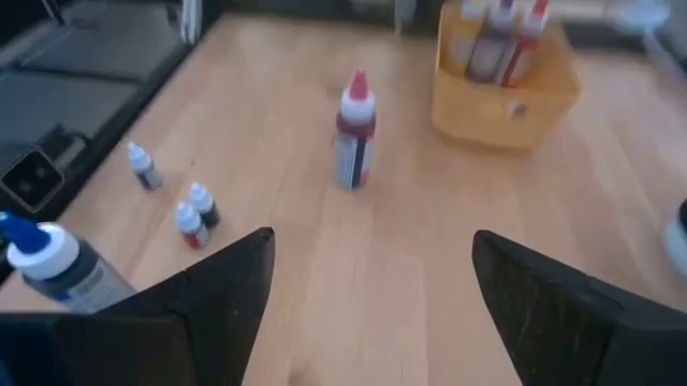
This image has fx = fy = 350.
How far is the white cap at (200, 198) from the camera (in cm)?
28.7
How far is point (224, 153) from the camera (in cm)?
36.1
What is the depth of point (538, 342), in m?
0.077
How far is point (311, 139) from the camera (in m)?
0.381
